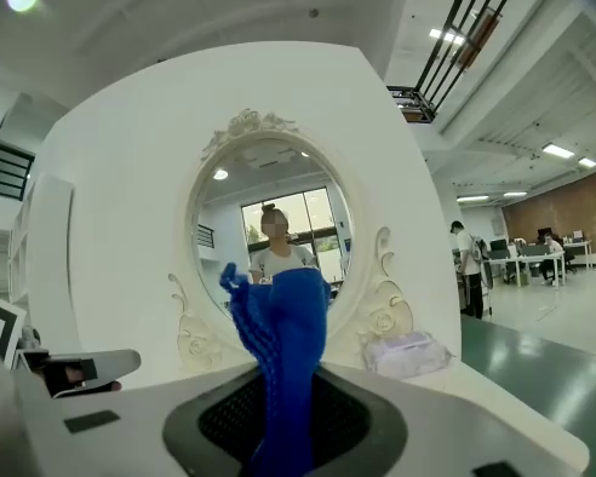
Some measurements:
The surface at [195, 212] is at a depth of 509mm.
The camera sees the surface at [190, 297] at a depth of 432mm.
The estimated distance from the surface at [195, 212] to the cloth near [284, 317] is 534mm.
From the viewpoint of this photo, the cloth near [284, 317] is 84mm away.
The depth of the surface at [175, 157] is 528mm.
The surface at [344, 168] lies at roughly 455mm from the camera.
